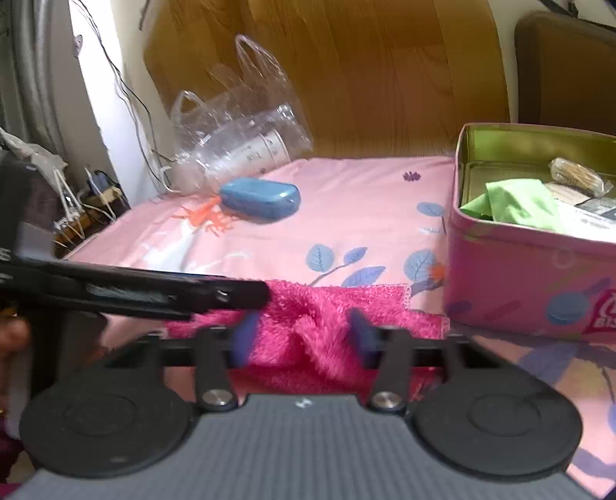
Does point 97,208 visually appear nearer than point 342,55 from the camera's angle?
No

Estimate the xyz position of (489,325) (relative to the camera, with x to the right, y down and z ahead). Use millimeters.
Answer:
(118, 47, 150)

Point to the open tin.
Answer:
(519,284)

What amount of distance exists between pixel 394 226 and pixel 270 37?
0.404 m

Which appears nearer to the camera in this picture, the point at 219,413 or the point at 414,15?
the point at 219,413

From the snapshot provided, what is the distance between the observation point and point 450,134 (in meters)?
0.381

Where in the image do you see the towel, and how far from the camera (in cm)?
(319, 303), 14.8 cm

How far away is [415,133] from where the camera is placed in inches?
16.11

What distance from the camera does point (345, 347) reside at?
0.134 m

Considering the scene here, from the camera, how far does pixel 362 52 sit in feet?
1.197

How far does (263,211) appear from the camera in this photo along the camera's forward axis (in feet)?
1.147

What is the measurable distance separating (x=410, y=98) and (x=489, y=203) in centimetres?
27.6

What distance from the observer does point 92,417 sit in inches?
1.74

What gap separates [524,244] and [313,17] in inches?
17.95

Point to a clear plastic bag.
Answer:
[239,142]

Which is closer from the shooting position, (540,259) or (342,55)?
(540,259)

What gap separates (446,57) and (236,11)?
1.240 feet

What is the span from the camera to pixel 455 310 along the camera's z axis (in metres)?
0.162

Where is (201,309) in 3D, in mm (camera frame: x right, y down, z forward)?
(-45, 26, 122)

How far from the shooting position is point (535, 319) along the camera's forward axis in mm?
127
